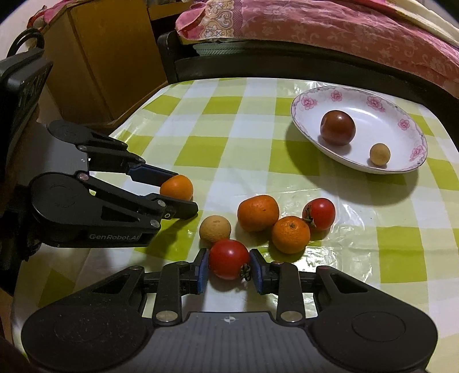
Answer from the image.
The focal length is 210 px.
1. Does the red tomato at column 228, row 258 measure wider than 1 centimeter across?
Yes
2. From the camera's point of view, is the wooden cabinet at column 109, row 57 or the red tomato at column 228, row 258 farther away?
The wooden cabinet.
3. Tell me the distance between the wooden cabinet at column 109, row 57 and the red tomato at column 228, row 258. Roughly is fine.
Roughly 0.80 meters.
